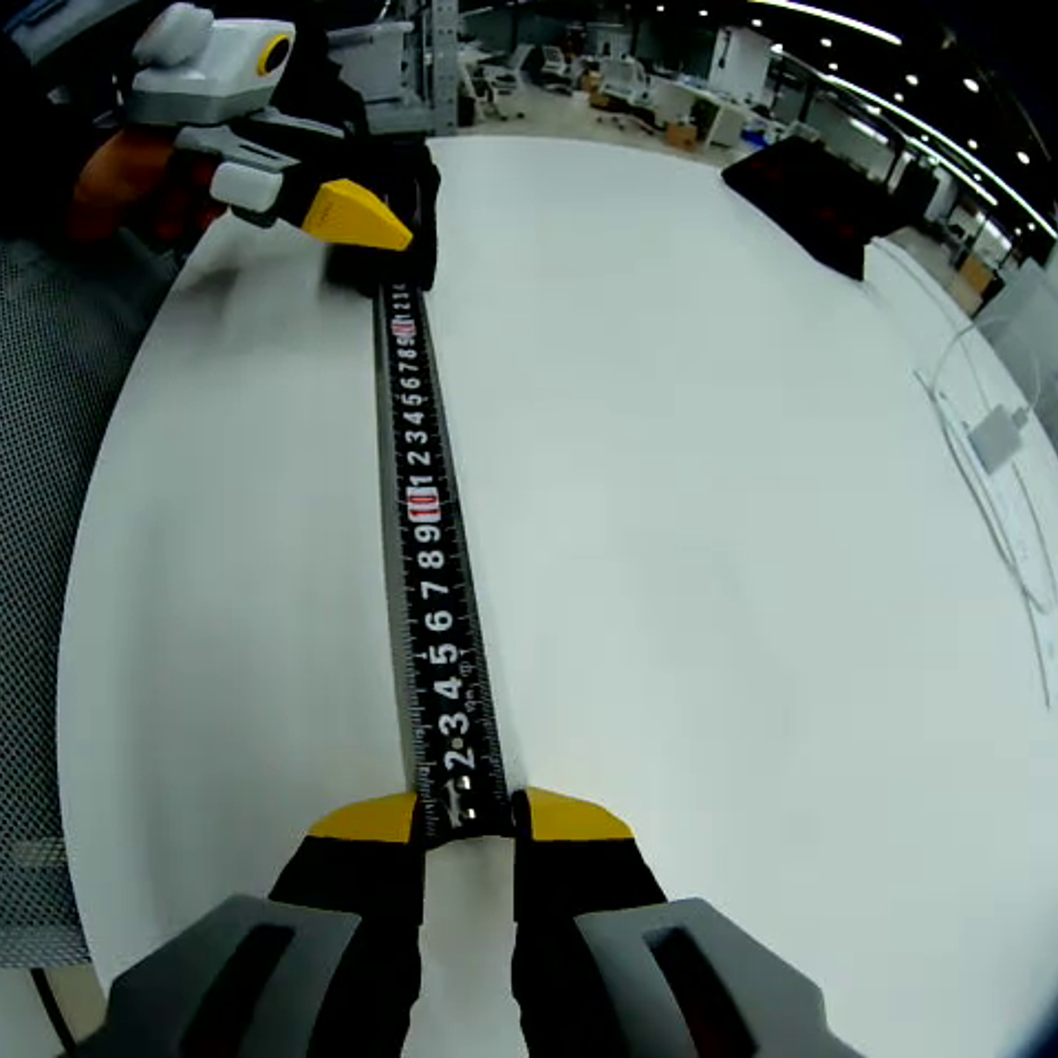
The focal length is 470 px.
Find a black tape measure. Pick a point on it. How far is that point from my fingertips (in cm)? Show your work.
Where the fingertips would meet: pixel (482, 775), depth: about 12.5 cm
Black tape measure: pixel (444, 673), depth: about 11.9 cm
Ahead = object depth - fingertip depth = 11.9 - 12.5 = -0.6 cm
Right of the fingertips: about -1.0 cm
Down from the fingertips: about -3.3 cm
Distance = sqrt(ahead^2 + right^2 + down^2) = sqrt((-0.6)^2 + (-1.0)^2 + (-3.3)^2) = 3.5 cm
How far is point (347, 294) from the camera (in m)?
0.21
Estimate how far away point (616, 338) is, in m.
0.20
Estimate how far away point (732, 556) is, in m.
0.15
